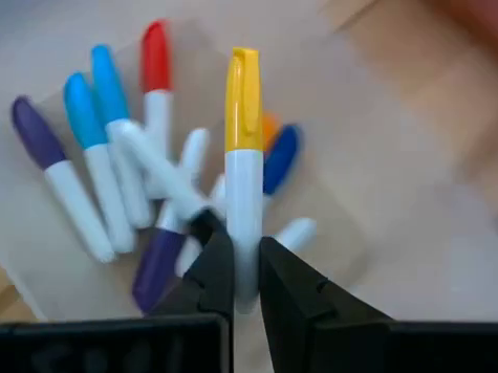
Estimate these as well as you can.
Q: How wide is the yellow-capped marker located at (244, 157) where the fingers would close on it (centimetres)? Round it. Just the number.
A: 1
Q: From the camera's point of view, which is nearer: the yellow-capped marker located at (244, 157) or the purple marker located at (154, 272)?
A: yellow-capped marker
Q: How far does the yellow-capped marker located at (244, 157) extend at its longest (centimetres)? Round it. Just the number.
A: 8
